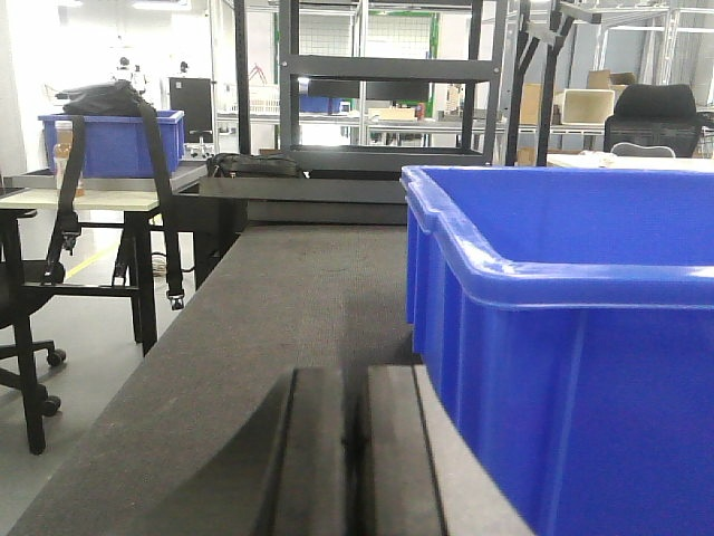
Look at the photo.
From the camera, how far is point 73,149? Report lengths in cm. Digits only.
Answer: 128.7
Is the distance from the camera to the table at pixel 79,202 smaller than the distance from the camera to the belt at pixel 279,300?
Answer: Nope.
How much is the distance from point 485,347 to the bin at pixel 569,323? Report lengths in cm. Digits only.
Answer: 3.7
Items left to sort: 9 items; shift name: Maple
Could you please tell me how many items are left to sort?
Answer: 9 items
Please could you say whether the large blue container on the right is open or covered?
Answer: The large blue container is open at the top.
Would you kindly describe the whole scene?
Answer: This is a bright indoor workspace with a long dark surface running away from the camera and a big blue plastic container on the right. A small table stands on the left near another blue container with a black bag and straps on it. Metal frames, shelving, boxes and a black chair can be seen in the background.
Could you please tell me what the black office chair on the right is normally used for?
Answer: It is normally used for sitting on while working.
